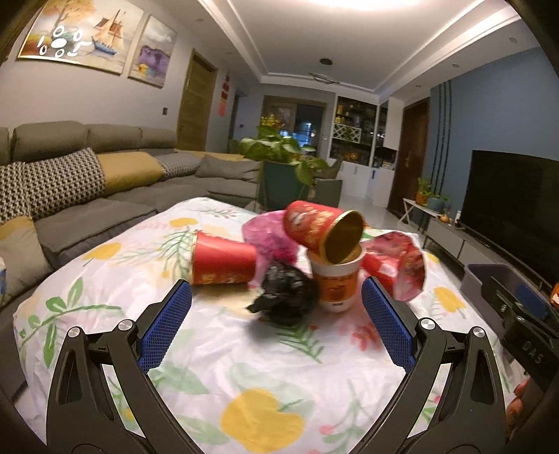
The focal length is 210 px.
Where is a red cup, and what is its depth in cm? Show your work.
Pixel: (301, 218)
Edges: (283, 225), (359, 240)
Apparent span = √((359 − 283)² + (240 − 225)²) = 77 px
Real span ≈ 9.6 cm
Distance = focal length × real span ÷ apparent span = 210 × 9.6 ÷ 77 = 26.2 cm
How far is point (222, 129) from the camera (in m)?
3.851
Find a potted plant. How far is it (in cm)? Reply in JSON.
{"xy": [423, 188], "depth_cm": 241.4}
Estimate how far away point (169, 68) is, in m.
1.755
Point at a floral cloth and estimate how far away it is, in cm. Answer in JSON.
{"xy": [245, 383], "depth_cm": 14.7}
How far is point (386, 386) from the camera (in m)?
0.135
